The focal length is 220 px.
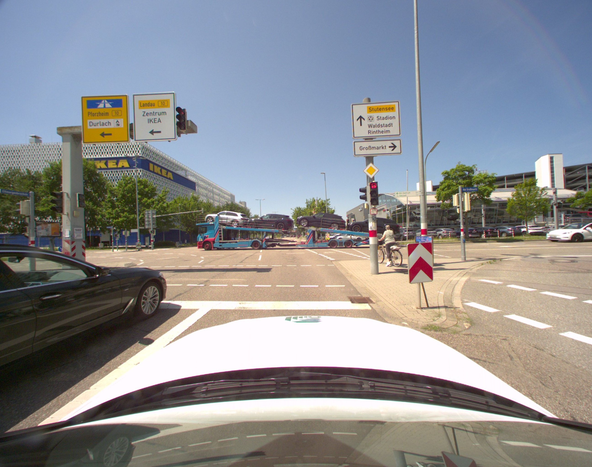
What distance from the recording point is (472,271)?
783 centimetres

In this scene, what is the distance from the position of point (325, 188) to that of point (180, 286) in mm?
27859

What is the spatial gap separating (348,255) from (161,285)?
11.4 m

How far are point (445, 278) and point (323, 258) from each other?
21.7 ft

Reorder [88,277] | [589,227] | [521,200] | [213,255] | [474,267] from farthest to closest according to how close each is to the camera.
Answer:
[521,200] → [589,227] → [213,255] → [474,267] → [88,277]

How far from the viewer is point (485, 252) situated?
13.5m

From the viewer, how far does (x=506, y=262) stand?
9.46 meters

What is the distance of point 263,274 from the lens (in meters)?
8.20

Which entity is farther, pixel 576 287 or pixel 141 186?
pixel 141 186

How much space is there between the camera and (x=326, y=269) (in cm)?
920

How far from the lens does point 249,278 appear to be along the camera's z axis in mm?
7373

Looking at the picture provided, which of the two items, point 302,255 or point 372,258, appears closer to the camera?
point 372,258

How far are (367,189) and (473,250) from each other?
11.3 m

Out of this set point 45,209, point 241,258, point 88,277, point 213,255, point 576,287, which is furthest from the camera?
point 45,209

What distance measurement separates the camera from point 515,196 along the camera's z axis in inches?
1062

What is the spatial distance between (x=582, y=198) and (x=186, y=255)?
3682 centimetres

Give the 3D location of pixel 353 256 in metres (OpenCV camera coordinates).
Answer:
(3.30, 1.48, 13.70)

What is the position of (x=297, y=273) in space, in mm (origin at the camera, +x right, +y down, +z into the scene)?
(-97, 1532, 8269)

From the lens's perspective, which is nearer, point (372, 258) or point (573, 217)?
point (372, 258)

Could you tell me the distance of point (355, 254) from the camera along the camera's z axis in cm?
1457

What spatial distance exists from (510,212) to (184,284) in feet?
119

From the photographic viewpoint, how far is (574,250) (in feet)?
41.6

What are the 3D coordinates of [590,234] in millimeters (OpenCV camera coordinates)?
(23308, 161, 17814)
